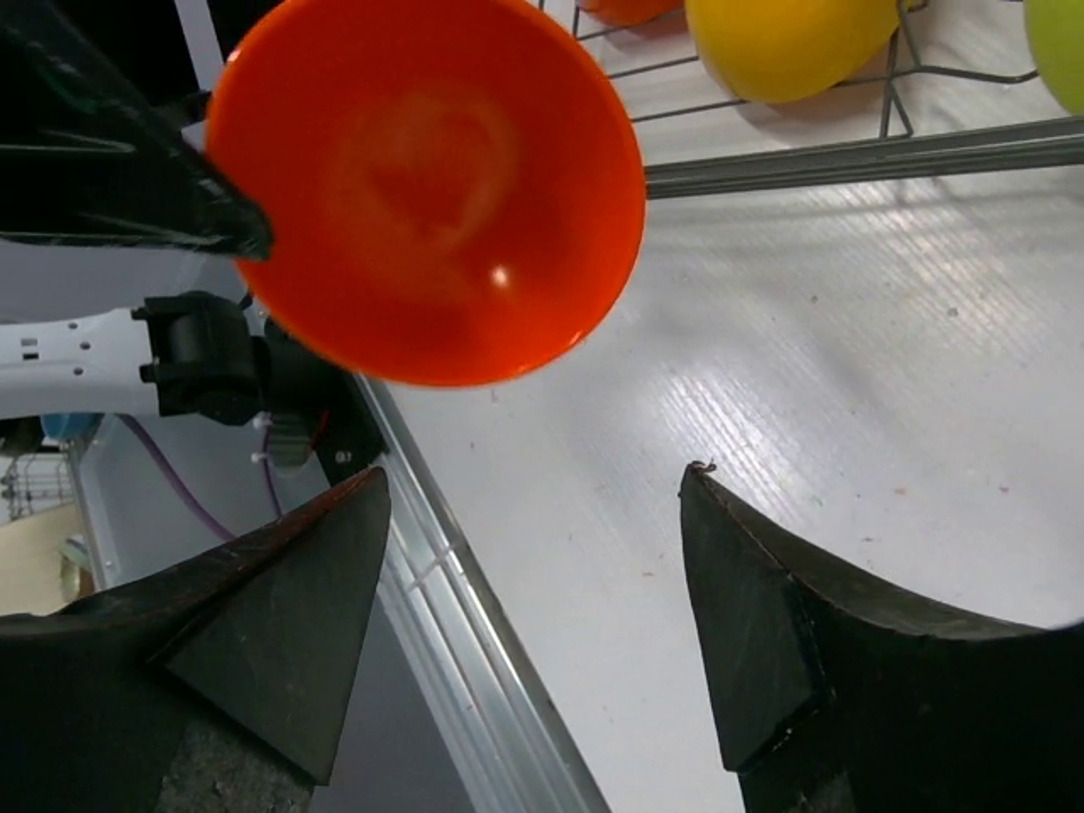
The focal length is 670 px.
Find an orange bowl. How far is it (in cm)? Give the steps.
Pixel: (434, 153)
Edge pixels: (248, 193), (644, 193)
Span in the image = 644 − 248 = 396 px
True span ≈ 10.0 cm
Depth = focal length × true span ÷ span in the image = 670 × 10.0 ÷ 396 = 16.9 cm
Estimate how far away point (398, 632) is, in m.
0.514
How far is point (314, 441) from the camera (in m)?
0.577
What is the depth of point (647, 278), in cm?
40.3
